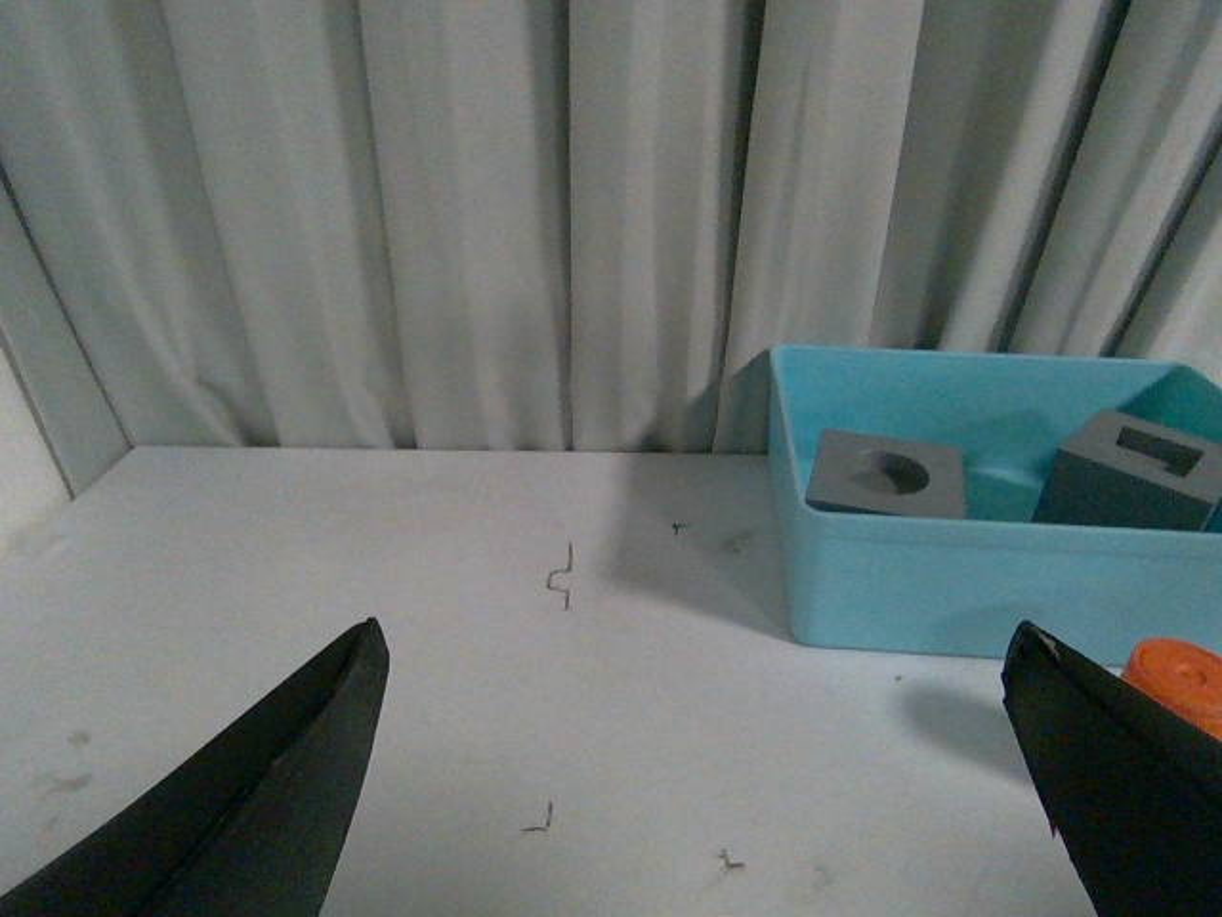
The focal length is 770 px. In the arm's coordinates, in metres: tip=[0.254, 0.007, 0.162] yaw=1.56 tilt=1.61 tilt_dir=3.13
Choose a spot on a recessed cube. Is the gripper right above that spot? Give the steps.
Recessed cube: at (863, 472)
Going straight down, the gripper lands: below the picture
Error right in the picture: about 0.157 m
Error up in the picture: about 0.353 m
Picture right, in the arm's axes = (cos(yaw), sin(yaw)) = (cos(1.56), sin(1.56)) = (0.011, 1.000)
Picture up, in the arm's axes = (-sin(yaw), cos(yaw)) = (-1.000, 0.011)
Move = error right * picture right + error up * picture up = 0.157 * (0.011, 1.000) + 0.353 * (-1.000, 0.011) = (-0.351, 0.161) m
Goal = tip + move = (0.254, 0.007) + (-0.351, 0.161) = (-0.097, 0.168) m
Distance to move = sqrt((-0.351)^2 + 0.161^2) = 0.386 m
Lined up (within 0.02 m)? 0.386 >= 0.02, so no
